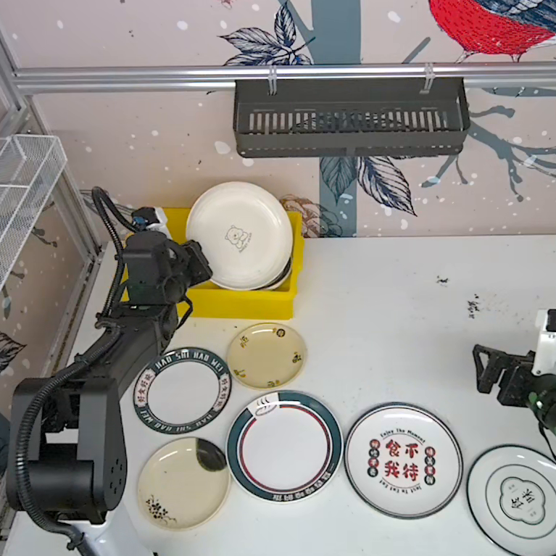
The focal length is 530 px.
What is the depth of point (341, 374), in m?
1.013
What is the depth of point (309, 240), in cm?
128.2
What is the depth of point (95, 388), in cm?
50.3
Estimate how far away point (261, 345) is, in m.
1.058
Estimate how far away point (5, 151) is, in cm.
91.0
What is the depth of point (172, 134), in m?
1.084
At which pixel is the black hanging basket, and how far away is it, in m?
(352, 117), 1.086 m
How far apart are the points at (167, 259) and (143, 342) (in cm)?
15.3
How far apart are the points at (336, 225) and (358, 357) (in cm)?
36.6
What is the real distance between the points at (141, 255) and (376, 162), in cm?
61.3
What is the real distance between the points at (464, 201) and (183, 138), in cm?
64.0
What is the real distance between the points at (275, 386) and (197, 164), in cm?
51.1
